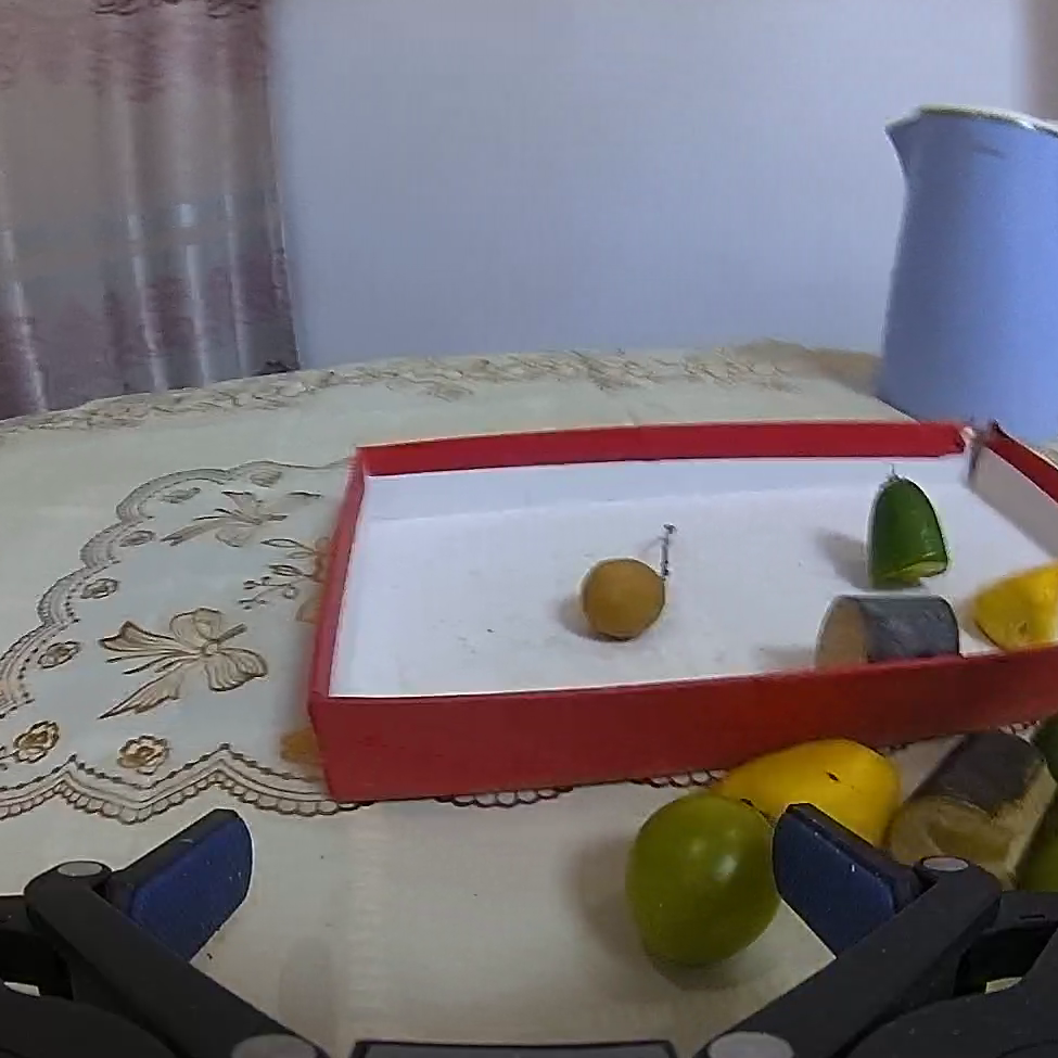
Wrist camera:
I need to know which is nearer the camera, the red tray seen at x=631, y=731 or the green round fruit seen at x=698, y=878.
the green round fruit
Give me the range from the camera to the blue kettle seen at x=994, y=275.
437 mm
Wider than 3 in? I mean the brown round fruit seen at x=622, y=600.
no
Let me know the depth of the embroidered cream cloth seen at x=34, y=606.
307 mm
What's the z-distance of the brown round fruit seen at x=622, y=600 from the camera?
258 mm
